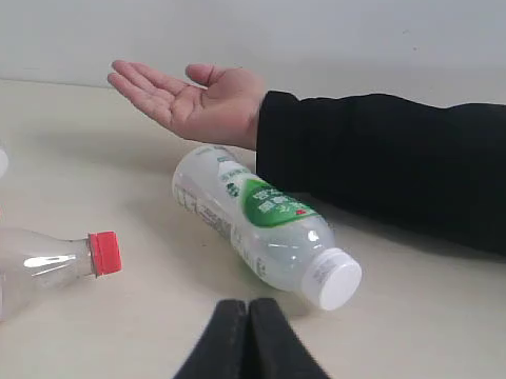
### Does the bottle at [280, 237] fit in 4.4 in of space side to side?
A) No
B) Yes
B) Yes

